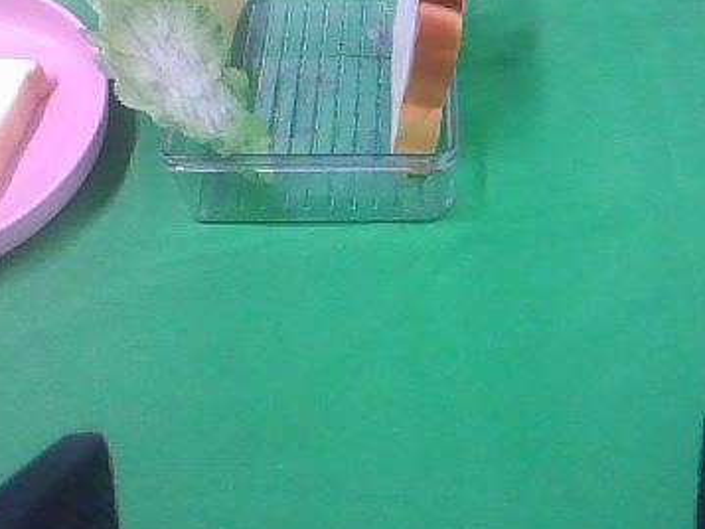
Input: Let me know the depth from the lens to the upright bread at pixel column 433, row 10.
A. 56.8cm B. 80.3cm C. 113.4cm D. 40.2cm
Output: D. 40.2cm
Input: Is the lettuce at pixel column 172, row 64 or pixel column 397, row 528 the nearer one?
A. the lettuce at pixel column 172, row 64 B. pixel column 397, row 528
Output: B. pixel column 397, row 528
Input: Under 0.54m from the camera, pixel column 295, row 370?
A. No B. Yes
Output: B. Yes
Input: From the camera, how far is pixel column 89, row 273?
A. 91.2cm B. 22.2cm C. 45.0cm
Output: C. 45.0cm
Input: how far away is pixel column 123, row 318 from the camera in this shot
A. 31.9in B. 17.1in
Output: B. 17.1in
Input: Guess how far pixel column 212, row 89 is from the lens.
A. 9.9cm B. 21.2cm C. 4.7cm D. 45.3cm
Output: D. 45.3cm
